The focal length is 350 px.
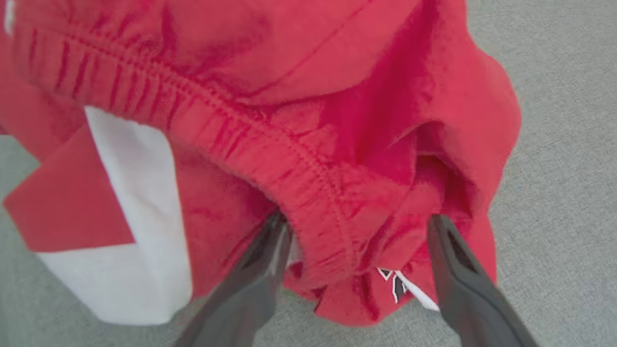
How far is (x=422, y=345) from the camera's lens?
0.153 meters

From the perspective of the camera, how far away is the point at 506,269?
16.6 centimetres

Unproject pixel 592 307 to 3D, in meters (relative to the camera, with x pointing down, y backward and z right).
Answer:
(0.073, -0.158, 0.154)

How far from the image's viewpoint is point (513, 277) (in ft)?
0.541

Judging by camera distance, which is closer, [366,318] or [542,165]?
[366,318]

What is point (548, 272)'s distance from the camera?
16.6 centimetres

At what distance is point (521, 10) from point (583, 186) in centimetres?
15.9

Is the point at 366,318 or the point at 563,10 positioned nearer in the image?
the point at 366,318

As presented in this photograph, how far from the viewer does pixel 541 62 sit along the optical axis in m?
0.237

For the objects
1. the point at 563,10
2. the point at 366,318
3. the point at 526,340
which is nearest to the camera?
the point at 526,340

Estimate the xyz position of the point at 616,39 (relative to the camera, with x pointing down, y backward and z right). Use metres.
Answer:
(-0.117, -0.258, 0.261)

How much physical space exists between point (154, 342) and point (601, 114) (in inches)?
12.33

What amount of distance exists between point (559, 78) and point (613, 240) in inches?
4.88

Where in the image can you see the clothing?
(265, 48)

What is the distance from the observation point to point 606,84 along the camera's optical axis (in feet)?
0.761

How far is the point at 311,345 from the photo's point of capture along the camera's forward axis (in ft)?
0.514

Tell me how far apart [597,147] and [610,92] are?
6.0 centimetres

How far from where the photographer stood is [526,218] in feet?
0.589
